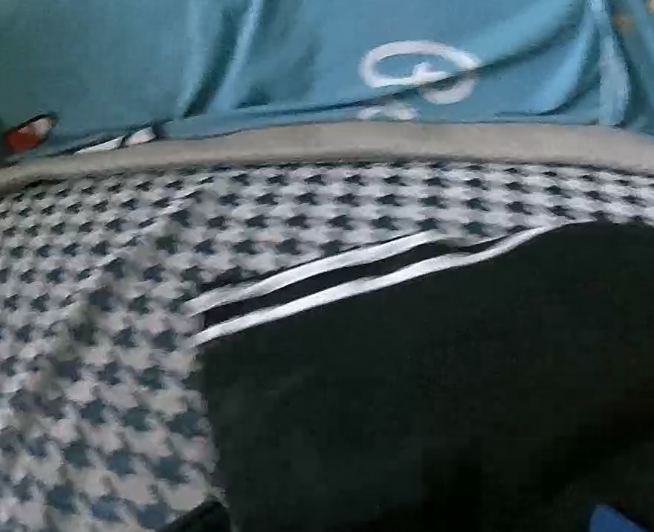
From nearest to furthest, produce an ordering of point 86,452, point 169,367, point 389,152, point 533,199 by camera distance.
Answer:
point 86,452, point 169,367, point 533,199, point 389,152

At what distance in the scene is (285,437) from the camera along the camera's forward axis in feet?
0.672

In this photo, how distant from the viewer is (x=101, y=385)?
24.8 centimetres

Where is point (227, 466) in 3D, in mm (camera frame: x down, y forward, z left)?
(76, 204, 40)

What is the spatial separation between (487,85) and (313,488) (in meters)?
0.287

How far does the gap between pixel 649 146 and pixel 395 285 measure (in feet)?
0.745

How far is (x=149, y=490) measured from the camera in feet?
0.677

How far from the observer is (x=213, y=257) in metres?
0.304

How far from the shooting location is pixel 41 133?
1.378ft

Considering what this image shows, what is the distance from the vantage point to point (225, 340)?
9.80 inches

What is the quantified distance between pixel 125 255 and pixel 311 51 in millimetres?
184

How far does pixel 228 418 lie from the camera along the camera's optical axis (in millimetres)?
219

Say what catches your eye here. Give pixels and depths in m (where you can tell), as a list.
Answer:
- houndstooth bed cover (26,341): 0.277 m
- black garment (510,385)

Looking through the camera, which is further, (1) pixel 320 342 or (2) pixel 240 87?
(2) pixel 240 87

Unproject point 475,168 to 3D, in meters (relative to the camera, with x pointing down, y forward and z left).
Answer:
(-0.064, 0.340, -0.091)

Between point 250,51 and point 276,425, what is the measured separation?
269mm

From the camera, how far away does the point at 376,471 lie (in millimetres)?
184

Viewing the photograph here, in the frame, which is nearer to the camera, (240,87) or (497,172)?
(497,172)
